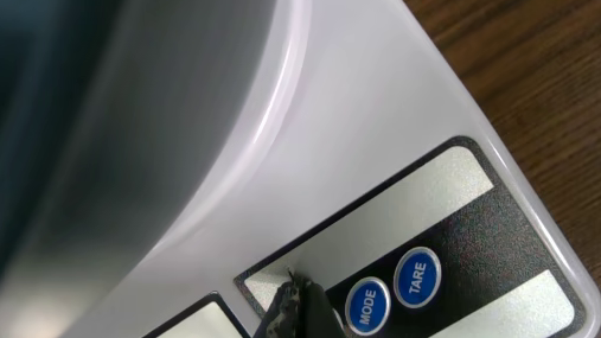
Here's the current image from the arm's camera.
the spot at pixel <263, 278> depth (from camera) ... 99mm
the spot at pixel <485, 292> → the spot at pixel <270, 209> length ... 56mm
est. distance the spot at pixel <583, 77> to the spot at pixel <420, 75> ... 51mm
camera depth of the spot at pixel <596, 93> ... 102mm
the spot at pixel <485, 292> z-depth ... 91mm
depth at the spot at pixel <548, 170> ... 104mm
